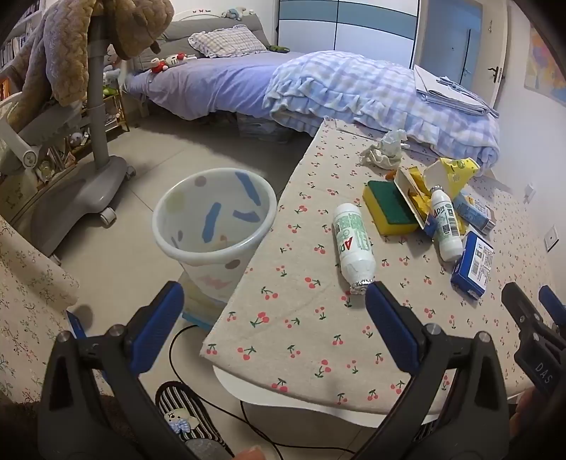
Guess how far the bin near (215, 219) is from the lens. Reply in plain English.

The bin near (215, 219) has a depth from the camera of 17.1 in.

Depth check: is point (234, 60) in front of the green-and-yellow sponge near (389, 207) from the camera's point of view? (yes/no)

no

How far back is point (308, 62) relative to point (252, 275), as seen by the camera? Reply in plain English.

The front-to-back separation from point (252, 275) back to point (308, 62) is 10.9 in.

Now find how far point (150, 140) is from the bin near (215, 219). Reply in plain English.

The bin near (215, 219) and point (150, 140) sit about 41.4 in from each other.

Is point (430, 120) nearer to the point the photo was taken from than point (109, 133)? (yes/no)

yes

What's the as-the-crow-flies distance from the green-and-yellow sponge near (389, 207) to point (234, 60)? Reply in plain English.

The 3D distance between the green-and-yellow sponge near (389, 207) and point (234, 60) comes to 47.0 in.

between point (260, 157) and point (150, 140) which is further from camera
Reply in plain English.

Ranking point (260, 157) and point (150, 140) by depth, the farther comes out as point (150, 140).

